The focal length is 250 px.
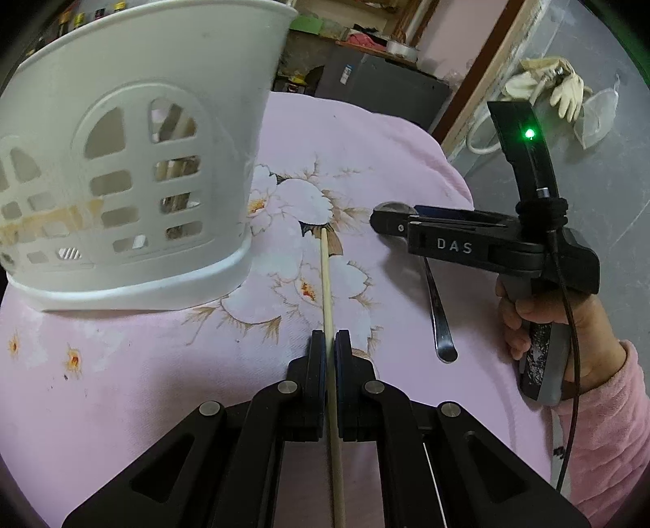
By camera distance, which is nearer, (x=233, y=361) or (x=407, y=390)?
(x=233, y=361)

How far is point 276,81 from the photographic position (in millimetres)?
1351

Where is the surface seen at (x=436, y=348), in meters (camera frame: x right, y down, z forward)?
(0.073, 0.050, 0.150)

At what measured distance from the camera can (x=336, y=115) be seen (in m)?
0.311

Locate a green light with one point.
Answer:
(529, 133)

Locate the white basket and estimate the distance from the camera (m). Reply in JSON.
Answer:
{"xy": [134, 163], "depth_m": 0.051}

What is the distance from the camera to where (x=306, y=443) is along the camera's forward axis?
0.310 feet

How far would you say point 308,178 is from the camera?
0.205m

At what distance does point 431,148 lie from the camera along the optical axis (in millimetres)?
336

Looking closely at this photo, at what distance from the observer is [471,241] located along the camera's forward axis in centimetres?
11.5

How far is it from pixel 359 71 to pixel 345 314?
3.561 ft

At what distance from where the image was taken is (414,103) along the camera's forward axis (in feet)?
3.076

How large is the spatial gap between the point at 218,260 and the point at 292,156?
0.153 metres

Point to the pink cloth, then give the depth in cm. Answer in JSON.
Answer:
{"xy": [142, 365], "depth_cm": 8.9}

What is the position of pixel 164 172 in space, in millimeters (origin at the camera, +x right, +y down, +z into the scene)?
(-50, -31, 60)

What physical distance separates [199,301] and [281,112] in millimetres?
272

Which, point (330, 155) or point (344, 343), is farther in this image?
point (330, 155)

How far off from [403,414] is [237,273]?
100mm

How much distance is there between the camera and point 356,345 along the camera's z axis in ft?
0.442
